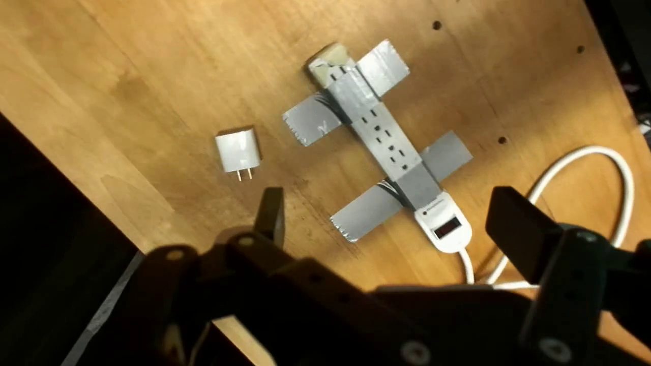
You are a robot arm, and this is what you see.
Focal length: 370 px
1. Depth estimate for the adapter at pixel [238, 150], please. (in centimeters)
approx. 42.1 centimeters
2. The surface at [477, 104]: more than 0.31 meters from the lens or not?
yes
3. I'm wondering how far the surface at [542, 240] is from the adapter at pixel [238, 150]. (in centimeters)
approx. 34.7 centimeters
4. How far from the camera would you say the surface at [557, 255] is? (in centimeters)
approx. 10.0 centimeters
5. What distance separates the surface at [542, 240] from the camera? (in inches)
approx. 4.9 inches
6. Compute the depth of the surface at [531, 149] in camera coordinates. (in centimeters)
approx. 46.8 centimeters
